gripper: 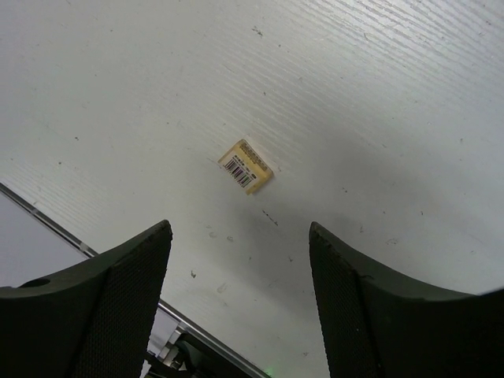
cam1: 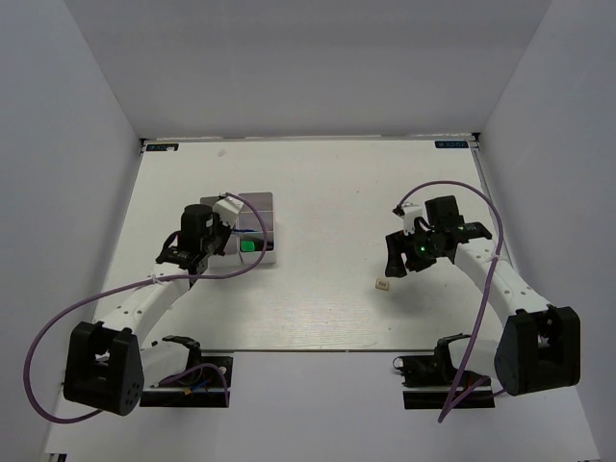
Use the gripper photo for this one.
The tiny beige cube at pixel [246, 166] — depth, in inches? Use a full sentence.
The estimated depth of the tiny beige cube at pixel [246, 166] from the camera is 8.2 in.

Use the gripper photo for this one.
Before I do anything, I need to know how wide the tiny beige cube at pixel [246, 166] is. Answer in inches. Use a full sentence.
From the image, the width of the tiny beige cube at pixel [246, 166] is estimated at 0.9 in.

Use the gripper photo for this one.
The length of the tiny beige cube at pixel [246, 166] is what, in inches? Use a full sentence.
The estimate for the length of the tiny beige cube at pixel [246, 166] is 1.3 in.

